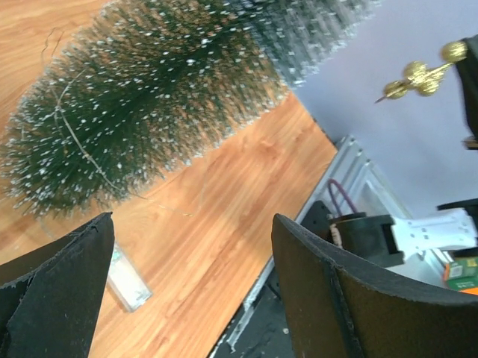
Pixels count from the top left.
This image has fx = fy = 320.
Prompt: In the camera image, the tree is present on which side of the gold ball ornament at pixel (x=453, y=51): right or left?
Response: left

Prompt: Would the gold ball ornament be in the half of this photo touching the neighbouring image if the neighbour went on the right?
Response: yes

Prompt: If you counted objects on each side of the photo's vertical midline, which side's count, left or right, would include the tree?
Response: left

